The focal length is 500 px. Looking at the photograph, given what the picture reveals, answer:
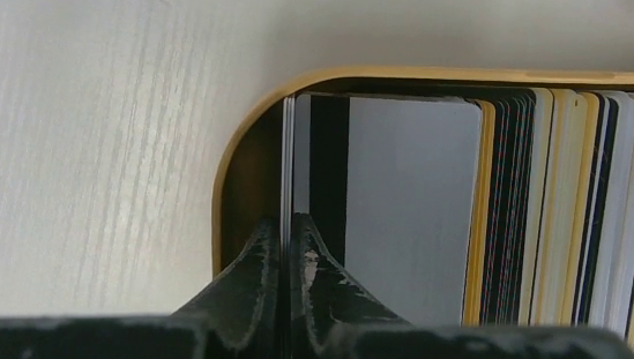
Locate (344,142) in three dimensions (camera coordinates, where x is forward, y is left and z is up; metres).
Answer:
(0.131, -0.007, 0.010)

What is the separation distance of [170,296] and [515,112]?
0.13 m

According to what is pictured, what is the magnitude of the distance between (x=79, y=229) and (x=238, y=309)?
113 millimetres

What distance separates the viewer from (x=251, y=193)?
157mm

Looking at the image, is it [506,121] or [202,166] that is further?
[202,166]

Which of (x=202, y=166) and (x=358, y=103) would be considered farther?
(x=202, y=166)

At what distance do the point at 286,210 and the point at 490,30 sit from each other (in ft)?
0.32

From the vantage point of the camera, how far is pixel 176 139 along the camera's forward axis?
0.17 m

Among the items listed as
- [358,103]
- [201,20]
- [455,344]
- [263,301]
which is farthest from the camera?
[201,20]

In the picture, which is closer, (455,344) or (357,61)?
(455,344)

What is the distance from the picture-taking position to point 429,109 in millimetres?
130

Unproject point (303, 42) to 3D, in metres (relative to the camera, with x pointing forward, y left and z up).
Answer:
(0.164, 0.005, 0.046)

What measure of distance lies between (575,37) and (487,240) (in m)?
0.09

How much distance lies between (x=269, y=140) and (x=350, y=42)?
44mm

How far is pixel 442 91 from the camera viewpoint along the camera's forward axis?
0.14 meters

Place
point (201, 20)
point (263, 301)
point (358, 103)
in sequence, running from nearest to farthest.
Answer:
point (263, 301), point (358, 103), point (201, 20)

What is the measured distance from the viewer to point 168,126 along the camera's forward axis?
0.541 feet

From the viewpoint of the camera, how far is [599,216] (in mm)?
146

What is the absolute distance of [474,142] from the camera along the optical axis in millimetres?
132

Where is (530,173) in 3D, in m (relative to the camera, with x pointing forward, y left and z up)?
(0.140, -0.058, 0.002)

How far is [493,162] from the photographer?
0.14m

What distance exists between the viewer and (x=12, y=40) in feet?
0.50
